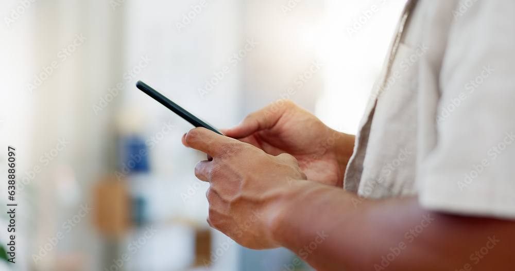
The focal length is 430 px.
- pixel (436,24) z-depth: 27.9 cm.
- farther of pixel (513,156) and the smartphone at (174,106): The smartphone at (174,106).
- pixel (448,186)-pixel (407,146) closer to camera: Pixel (448,186).
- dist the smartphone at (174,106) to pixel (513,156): 29.2 cm.
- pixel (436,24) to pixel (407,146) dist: 8.7 cm.
